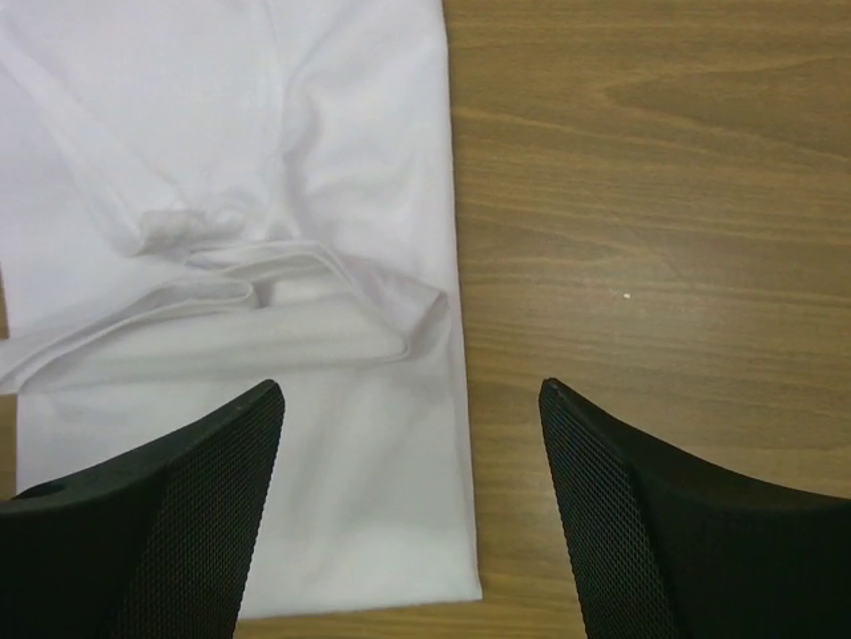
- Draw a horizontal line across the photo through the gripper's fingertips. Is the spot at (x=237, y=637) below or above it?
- below
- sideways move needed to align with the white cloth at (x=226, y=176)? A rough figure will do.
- left 0.09 metres
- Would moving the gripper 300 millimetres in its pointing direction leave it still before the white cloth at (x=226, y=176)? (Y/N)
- N
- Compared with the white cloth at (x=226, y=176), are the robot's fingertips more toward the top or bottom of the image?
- bottom
